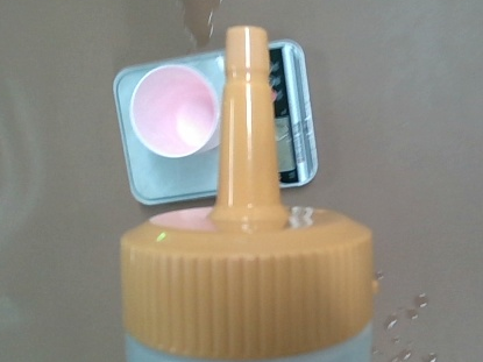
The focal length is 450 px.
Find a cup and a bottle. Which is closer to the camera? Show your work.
Cup: pixel (175, 111), depth ≈ 44.6 cm
Bottle: pixel (247, 291), depth ≈ 6.9 cm
Comparison: 6.9 < 44.6
Closer to the camera: bottle
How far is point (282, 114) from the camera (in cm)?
46.7
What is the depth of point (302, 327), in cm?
7.3
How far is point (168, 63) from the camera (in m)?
0.49
